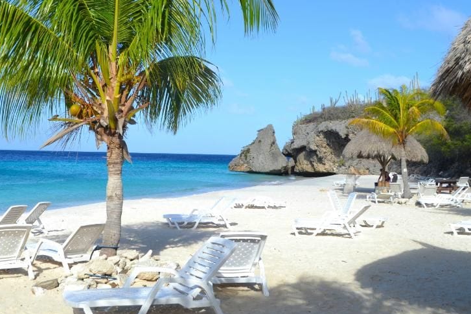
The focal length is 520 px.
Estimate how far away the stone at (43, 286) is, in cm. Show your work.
Opposite edges: (31, 290), (59, 282)
Physical size ≈ 34.1 cm
Size in pixels = √((59 - 31)² + (290 - 282)²) = 29 px
Depth = focal length · physical size / size in pixels = 520 · 34.1 / 29 = 611.4 cm
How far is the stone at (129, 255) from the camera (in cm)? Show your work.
Opposite edges: (117, 254), (139, 254)
Physical size ≈ 30.6 cm
Size in pixels = 139 - 117 = 22 px
Depth = focal length · physical size / size in pixels = 520 · 30.6 / 22 = 723.3 cm
